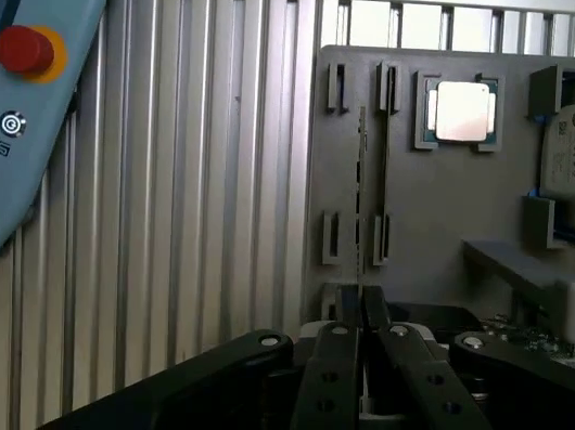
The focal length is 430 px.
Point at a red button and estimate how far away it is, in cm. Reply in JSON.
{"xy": [24, 50], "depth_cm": 25.8}
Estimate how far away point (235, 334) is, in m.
0.331
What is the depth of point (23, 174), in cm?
28.3
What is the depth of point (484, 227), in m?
0.325
